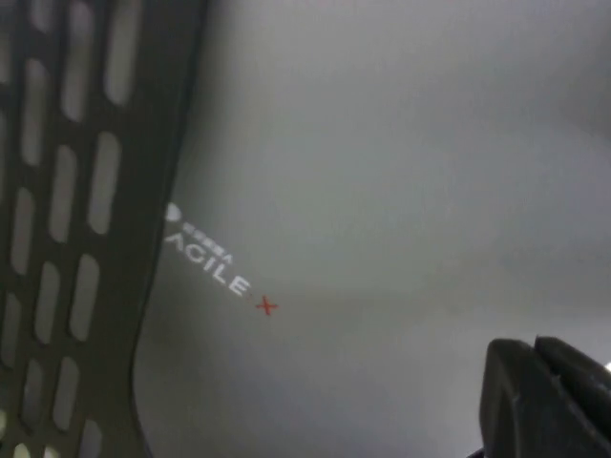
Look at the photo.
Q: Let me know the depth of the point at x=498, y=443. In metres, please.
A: Its depth is about 0.105 m.
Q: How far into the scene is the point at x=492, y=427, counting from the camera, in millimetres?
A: Looks like 110 mm.
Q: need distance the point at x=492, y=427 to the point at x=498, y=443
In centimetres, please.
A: The distance is about 0.5 cm.
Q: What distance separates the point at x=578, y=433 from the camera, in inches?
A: About 3.1 in from the camera.
